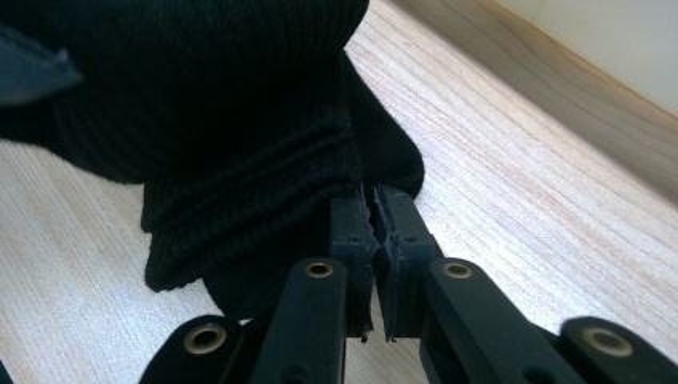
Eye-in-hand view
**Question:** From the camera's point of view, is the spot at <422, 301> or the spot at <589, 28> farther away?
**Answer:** the spot at <589, 28>

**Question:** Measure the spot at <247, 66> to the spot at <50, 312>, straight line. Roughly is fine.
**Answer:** around 13 cm

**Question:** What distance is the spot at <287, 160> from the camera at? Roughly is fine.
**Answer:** around 9 cm

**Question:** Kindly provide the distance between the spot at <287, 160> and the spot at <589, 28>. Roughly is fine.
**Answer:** around 10 cm

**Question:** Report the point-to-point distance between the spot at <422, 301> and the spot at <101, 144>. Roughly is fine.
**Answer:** around 7 cm

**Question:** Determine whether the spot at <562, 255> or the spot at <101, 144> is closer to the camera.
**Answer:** the spot at <101, 144>

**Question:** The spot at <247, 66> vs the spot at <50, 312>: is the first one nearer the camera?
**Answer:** yes

